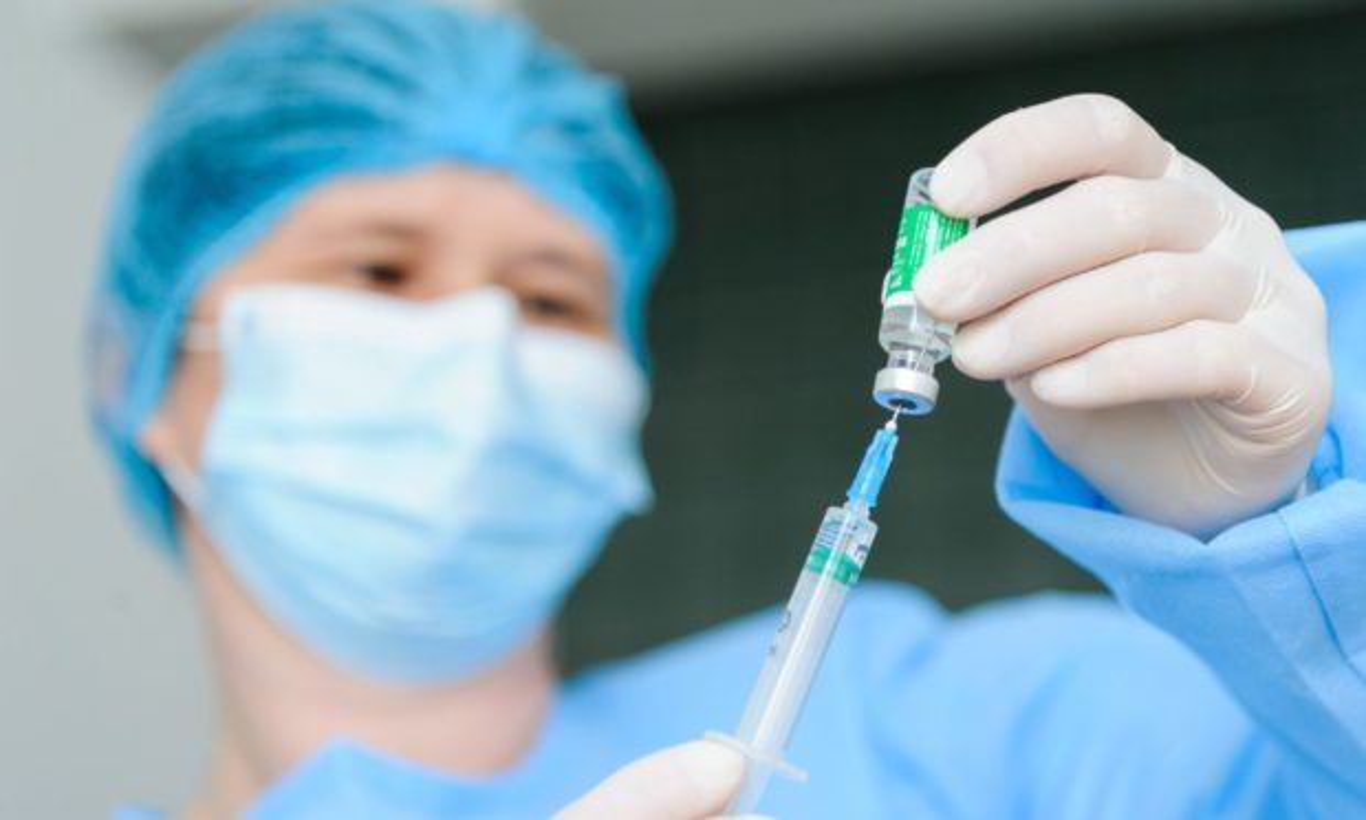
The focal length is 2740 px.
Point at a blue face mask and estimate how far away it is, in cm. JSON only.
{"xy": [413, 472], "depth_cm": 79.6}
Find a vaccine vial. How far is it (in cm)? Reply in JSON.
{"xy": [904, 309], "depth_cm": 54.6}
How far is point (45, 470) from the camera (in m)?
1.073
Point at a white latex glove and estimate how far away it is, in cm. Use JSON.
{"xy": [1133, 311], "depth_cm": 55.1}
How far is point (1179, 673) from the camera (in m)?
0.715
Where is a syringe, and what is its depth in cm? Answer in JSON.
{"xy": [809, 627], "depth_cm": 57.5}
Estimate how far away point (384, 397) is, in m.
0.800
